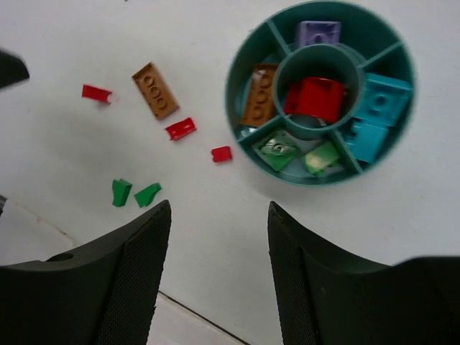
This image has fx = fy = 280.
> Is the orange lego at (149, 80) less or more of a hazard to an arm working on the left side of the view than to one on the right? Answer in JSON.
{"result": "more"}
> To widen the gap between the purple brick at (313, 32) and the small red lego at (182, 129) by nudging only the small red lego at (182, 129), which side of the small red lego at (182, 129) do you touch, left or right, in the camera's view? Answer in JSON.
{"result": "right"}
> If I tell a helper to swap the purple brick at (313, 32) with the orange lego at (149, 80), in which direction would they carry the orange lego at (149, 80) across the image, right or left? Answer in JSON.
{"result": "right"}
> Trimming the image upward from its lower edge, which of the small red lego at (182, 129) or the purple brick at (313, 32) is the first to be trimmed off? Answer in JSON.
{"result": "the small red lego"}
